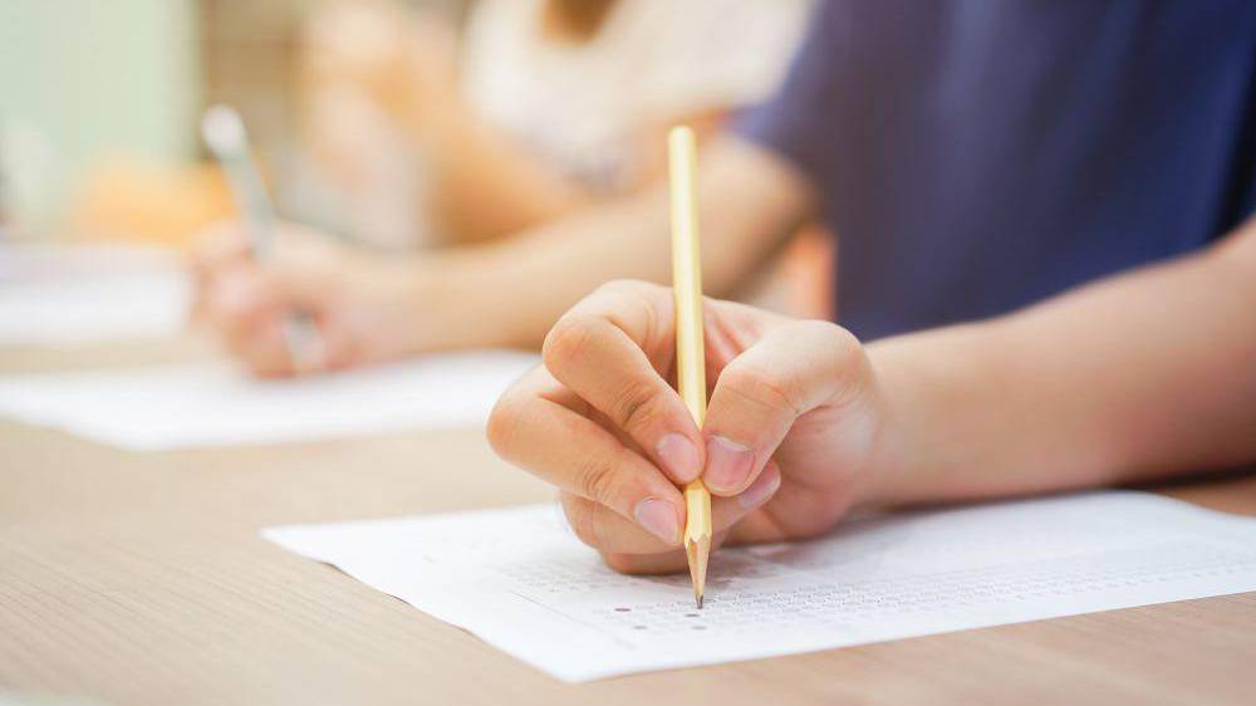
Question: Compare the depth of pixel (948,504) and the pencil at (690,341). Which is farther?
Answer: Pixel (948,504) is more distant.

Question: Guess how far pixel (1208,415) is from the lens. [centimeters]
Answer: 77.0 cm, roughly.

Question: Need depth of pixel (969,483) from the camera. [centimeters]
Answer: It's roughly 73.9 cm from the lens.

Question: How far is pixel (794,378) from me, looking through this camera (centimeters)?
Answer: Looks like 61.0 cm.

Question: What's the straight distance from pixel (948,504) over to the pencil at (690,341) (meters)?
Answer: About 0.163 m apart.

